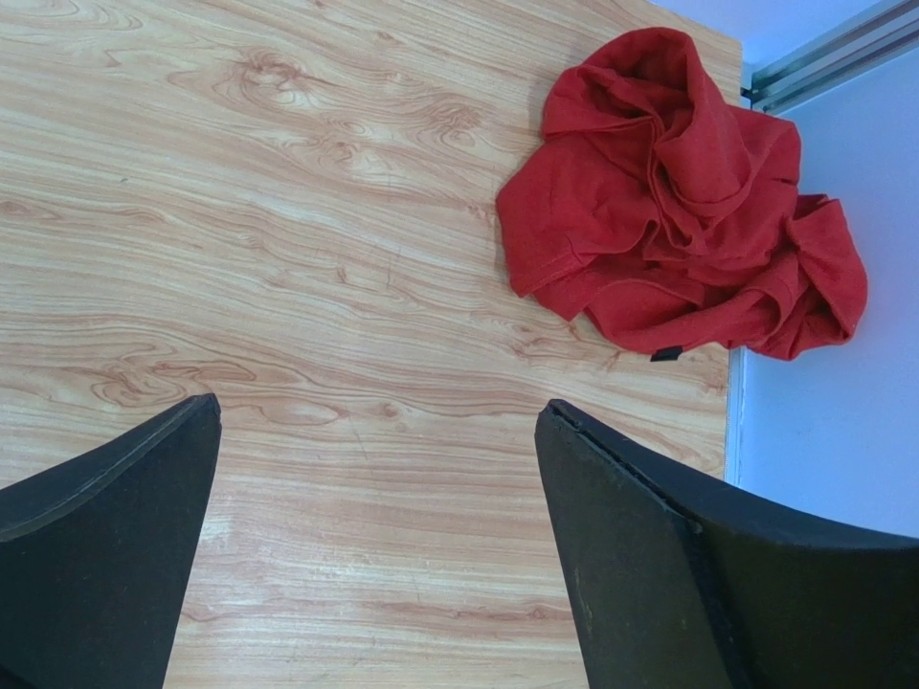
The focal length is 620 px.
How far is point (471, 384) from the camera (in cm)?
38.4
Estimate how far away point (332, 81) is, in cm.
37.3
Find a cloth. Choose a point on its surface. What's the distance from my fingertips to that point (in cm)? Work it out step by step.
Where the fingertips would meet: at (375, 413), depth ≈ 14.9 cm
Cloth: at (668, 240), depth ≈ 39.3 cm
Ahead = object depth - fingertip depth = 39.3 - 14.9 = 24.4 cm
Right of the fingertips ≈ 18.7 cm
Down from the fingertips ≈ -8.2 cm
Distance = √(ahead² + right² + down²) = √(24.4² + 18.7² + (-8.2)²) = 31.8 cm
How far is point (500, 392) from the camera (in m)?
0.390
